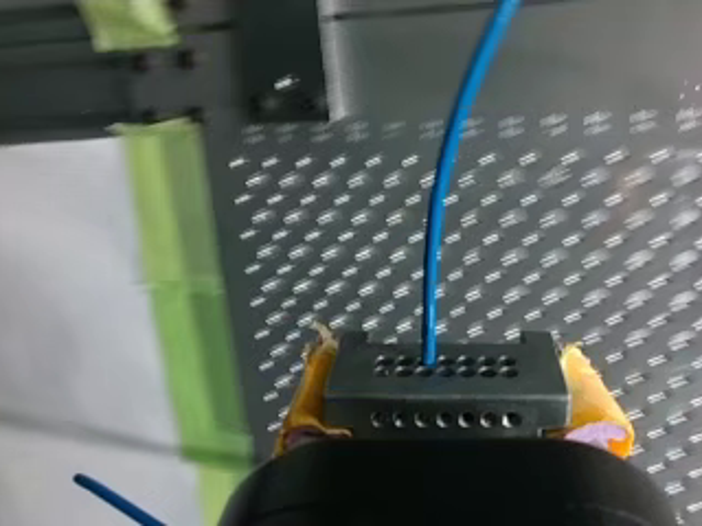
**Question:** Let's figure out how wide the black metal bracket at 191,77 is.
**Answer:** approximately 37 millimeters

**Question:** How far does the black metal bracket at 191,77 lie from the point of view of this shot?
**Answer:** approximately 355 millimeters

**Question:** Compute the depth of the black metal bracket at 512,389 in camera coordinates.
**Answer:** approximately 109 millimeters

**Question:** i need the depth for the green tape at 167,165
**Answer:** approximately 374 millimeters

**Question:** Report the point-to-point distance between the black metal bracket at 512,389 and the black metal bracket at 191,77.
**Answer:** approximately 311 millimeters

